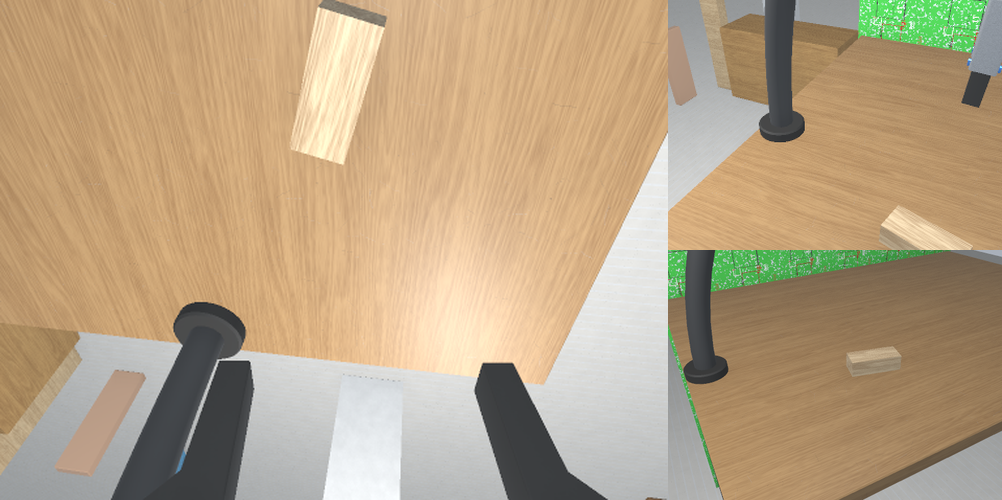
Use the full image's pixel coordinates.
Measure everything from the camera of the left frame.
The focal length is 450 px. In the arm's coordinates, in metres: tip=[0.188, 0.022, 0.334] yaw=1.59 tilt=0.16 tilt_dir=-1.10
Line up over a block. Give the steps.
Block: pixel (335, 78)
Going straight down, the gripper lands at: (398, 61)
Gap right in the image ~ -0.044 m
Gap up in the image ~ -0.005 m
Image right, in the arm's axes = (cos(yaw), sin(yaw)) = (cos(1.59), sin(1.59)) = (-0.019, 1.000)
Image up, in the arm's axes = (-sin(yaw), cos(yaw)) = (-1.000, -0.019)
Move = gap right * image right + gap up * image up = -0.044 * (-0.019, 1.000) + (-0.005) * (-1.000, -0.019) = (0.006, -0.044) m
Target = tip + move = (0.188, 0.022) + (0.006, -0.044) = (0.194, -0.022) m
Length of the move = sqrt(0.006**2 + (-0.044)**2) = 0.044 m
Lined up before the move (within 0.02 m)? 0.044 >= 0.02, so no
